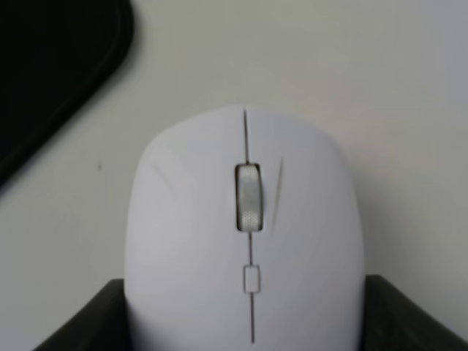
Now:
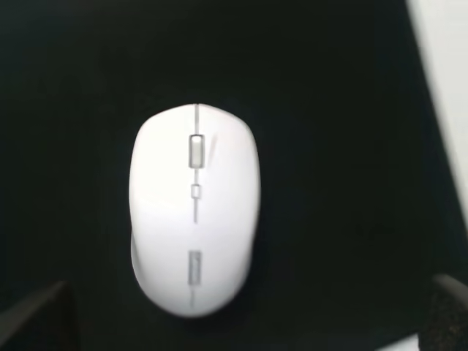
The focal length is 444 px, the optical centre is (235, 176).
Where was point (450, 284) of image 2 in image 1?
on the gripper
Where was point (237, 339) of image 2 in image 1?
out of view
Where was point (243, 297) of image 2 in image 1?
out of view
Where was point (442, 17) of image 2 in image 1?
out of view
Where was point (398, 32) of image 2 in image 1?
out of view
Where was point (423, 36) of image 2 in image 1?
out of view
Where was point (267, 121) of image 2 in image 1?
out of view
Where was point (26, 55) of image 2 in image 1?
out of view
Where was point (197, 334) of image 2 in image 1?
out of view
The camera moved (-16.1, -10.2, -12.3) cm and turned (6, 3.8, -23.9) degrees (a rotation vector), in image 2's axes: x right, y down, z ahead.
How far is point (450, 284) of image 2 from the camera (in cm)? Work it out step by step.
Same point in image 1: it moves with the camera, so can't triangulate
Depth ≈ 10.9 cm
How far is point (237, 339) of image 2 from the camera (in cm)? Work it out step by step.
Same point in image 1: out of view, so can't triangulate
Depth ≈ 25.1 cm
